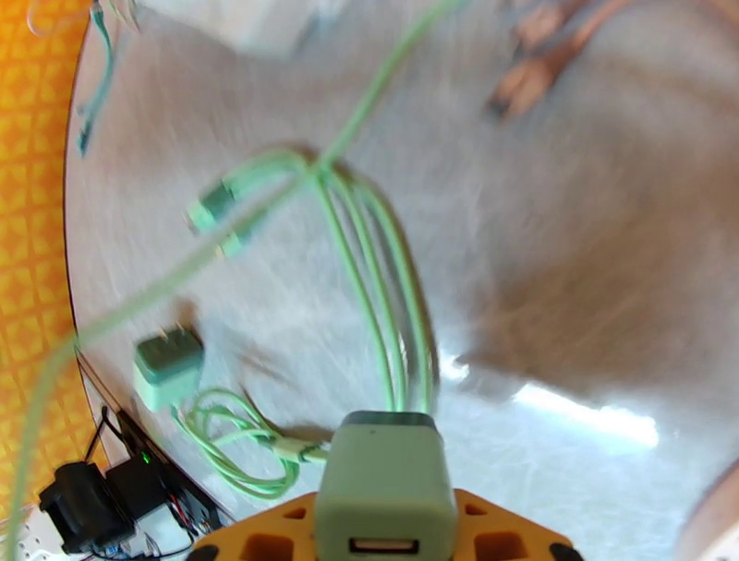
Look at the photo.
**Left or right: which way must the jaws travel to line up with the green charger plug at [167, 361]?
1) right
2) left**
2

**Tell me whether the jaws would still fall short of the green charger plug at [167, 361] once pushed 8 inches along their axis.
1) Yes
2) No**
2

